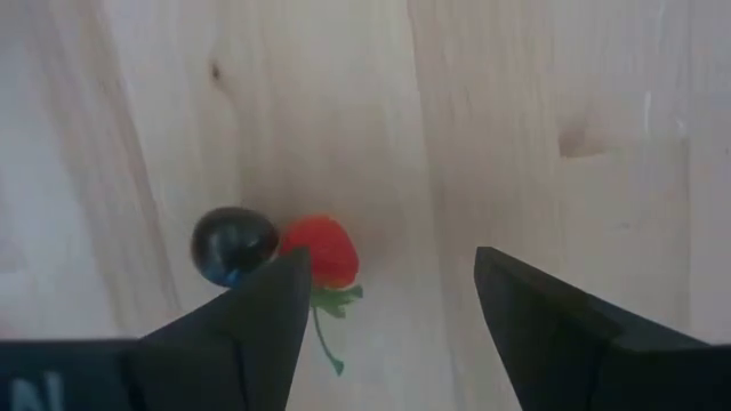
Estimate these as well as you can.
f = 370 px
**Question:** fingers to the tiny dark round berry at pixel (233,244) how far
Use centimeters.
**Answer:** 5 cm.

